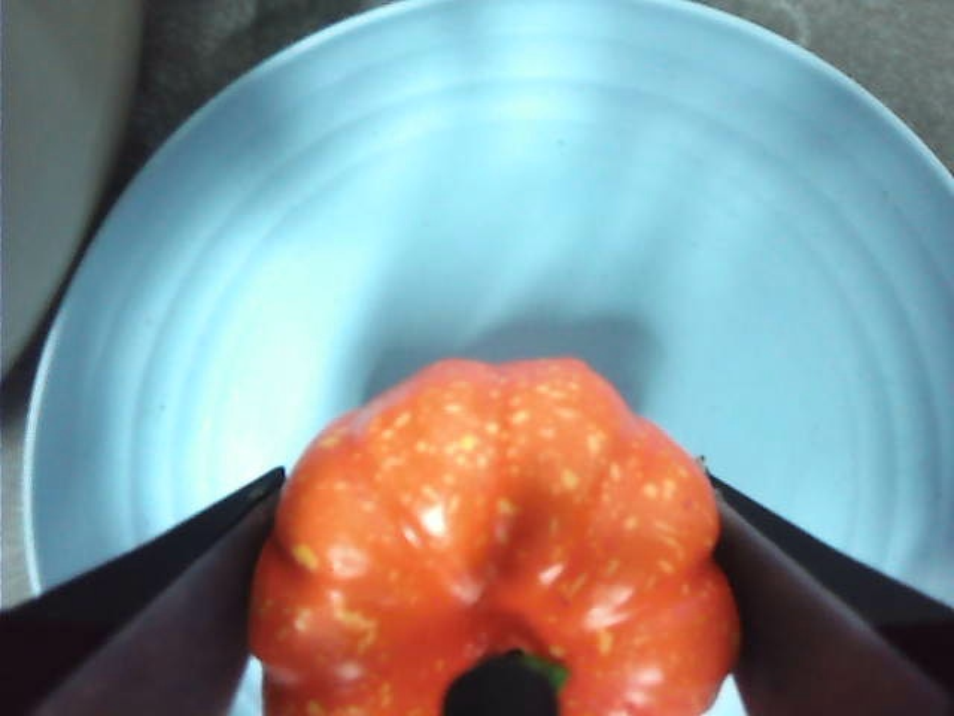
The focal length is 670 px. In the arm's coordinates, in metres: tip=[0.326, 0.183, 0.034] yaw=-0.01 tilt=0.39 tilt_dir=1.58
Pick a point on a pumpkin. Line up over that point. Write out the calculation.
Pumpkin: at (492, 509)
Where the gripper would land: (488, 485)
Error right in the picture ≈ 0.000 m
Error up in the picture ≈ 0.004 m
Picture right, in the arm's axes = (cos(yaw), sin(yaw)) = (cos(-0.01), sin(-0.01)) = (1.000, -0.010)
Picture up, in the arm's axes = (-sin(yaw), cos(yaw)) = (0.010, 1.000)
Move = error right × picture right + error up × picture up = 0.000 × (1.000, -0.010) + 0.004 × (0.010, 1.000) = (0.000, 0.004) m
Target = tip + move = (0.326, 0.183) + (0.000, 0.004) = (0.326, 0.187) m
Distance to move = √(0.000² + 0.004²) = 0.004 m
Lined up before the move (within 0.02 m)? 0.004 < 0.02, so yes
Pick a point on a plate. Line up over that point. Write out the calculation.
Plate: at (492, 196)
Where the gripper would land: (488, 485)
Error right in the picture ≈ -0.001 m
Error up in the picture ≈ 0.063 m
Picture right, in the arm's axes = (cos(yaw), sin(yaw)) = (cos(-0.01), sin(-0.01)) = (1.000, -0.010)
Picture up, in the arm's axes = (-sin(yaw), cos(yaw)) = (0.010, 1.000)
Move = error right × picture right + error up × picture up = -0.001 × (1.000, -0.010) + 0.063 × (0.010, 1.000) = (0.000, 0.063) m
Target = tip + move = (0.326, 0.183) + (0.000, 0.063) = (0.326, 0.246) m
Distance to move = √(0.000² + 0.063²) = 0.063 m
Lined up before the move (within 0.02 m)? 0.063 ≥ 0.02, so no
